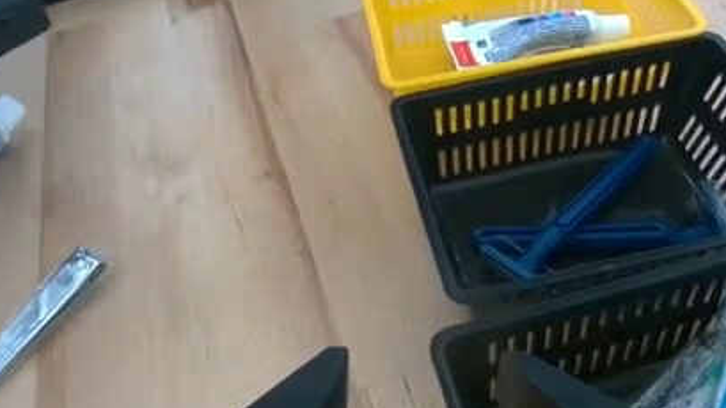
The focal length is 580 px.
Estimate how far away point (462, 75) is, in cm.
26.2
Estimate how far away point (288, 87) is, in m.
0.359
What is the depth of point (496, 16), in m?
0.353
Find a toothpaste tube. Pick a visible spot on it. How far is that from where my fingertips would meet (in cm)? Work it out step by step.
Where the fingertips would meet: pixel (436, 370), depth ≈ 10.9 cm
Toothpaste tube: pixel (497, 39), depth ≈ 30.8 cm
Ahead = object depth - fingertip depth = 30.8 - 10.9 = 19.9 cm
Right of the fingertips ≈ 5.2 cm
Down from the fingertips ≈ -14.3 cm
Distance = √(ahead² + right² + down²) = √(19.9² + 5.2² + (-14.3)²) = 25.1 cm
